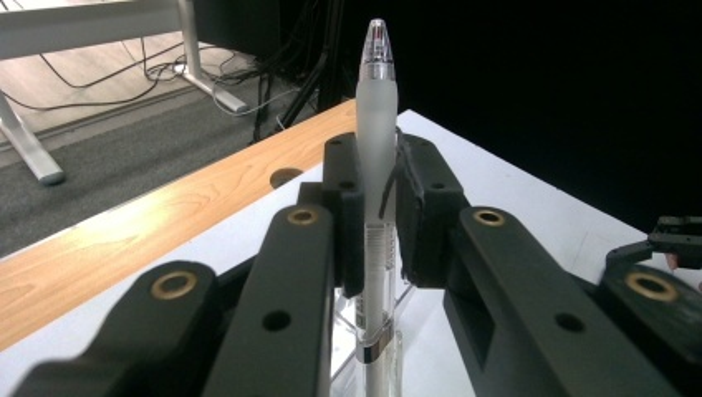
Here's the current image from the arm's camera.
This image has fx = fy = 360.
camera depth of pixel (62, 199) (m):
1.13
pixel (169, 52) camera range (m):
1.96
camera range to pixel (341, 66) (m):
1.51
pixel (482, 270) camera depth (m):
0.07
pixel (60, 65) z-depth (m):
1.68
